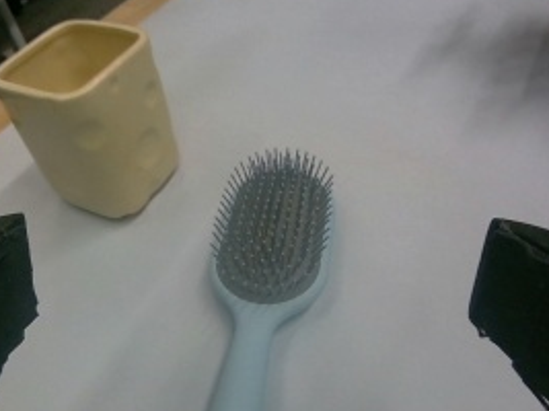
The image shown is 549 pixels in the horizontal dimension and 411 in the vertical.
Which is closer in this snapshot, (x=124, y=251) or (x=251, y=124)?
(x=124, y=251)

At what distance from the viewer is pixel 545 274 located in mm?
80

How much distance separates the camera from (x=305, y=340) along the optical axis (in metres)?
0.255

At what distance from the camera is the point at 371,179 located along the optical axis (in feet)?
1.105

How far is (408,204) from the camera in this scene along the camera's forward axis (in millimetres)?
319

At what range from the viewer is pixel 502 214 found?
0.311 metres

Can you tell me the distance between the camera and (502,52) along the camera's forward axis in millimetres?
433

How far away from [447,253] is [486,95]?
171 millimetres

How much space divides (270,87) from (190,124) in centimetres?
8.5

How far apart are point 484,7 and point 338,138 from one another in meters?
0.250

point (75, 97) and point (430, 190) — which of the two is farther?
point (430, 190)

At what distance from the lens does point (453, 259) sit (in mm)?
289

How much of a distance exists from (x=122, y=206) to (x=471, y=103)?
0.289 m

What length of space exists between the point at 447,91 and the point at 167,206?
254mm

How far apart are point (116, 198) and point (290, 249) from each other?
0.418 ft

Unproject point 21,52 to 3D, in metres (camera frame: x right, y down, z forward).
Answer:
(-0.166, -0.102, 0.275)

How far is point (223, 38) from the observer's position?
49.1 cm

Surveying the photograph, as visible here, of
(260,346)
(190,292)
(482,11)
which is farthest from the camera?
(482,11)

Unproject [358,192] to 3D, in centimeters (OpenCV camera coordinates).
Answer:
(5.8, -0.9, 32.9)

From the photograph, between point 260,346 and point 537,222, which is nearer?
point 260,346

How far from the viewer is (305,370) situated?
0.244 m

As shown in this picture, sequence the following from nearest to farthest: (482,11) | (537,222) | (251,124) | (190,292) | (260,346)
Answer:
1. (260,346)
2. (190,292)
3. (537,222)
4. (251,124)
5. (482,11)

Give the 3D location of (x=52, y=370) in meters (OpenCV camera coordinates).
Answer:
(-0.130, 0.097, 0.244)
